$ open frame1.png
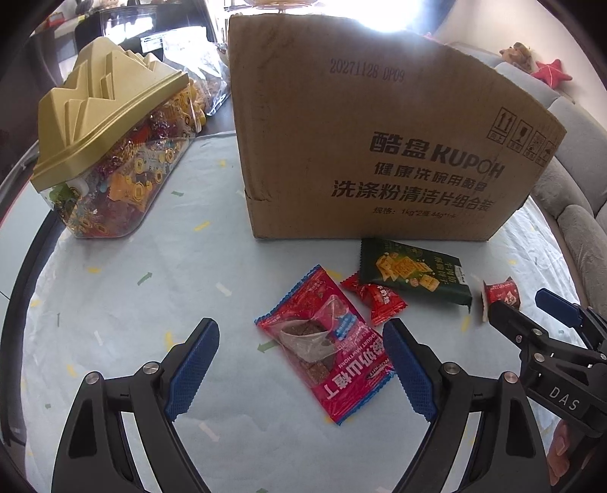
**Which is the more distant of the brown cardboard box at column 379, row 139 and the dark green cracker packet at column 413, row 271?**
dark green cracker packet

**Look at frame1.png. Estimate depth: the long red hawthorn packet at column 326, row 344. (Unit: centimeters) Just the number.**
12.0

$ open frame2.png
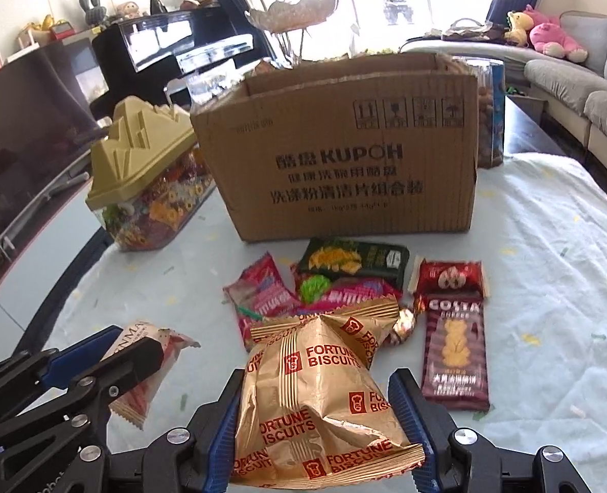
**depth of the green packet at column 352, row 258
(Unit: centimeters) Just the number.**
24.7

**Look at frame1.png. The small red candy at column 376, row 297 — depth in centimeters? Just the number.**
13.5

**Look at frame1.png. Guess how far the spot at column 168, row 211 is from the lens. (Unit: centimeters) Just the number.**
19.0

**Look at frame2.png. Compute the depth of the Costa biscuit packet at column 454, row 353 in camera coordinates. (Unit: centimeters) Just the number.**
17.4

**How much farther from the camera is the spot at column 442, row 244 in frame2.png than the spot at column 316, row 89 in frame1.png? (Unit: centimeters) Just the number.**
18.3

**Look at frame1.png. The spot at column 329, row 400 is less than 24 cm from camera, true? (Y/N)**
Y

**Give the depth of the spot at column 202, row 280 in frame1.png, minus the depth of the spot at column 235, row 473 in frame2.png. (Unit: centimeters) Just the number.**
8.1

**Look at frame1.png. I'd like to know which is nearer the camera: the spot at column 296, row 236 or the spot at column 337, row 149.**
spot at column 337, row 149

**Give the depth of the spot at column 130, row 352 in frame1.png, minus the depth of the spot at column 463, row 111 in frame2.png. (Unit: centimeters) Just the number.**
-7.2

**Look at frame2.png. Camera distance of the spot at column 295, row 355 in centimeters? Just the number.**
9.1

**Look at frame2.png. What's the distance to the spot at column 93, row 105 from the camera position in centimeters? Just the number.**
154.1

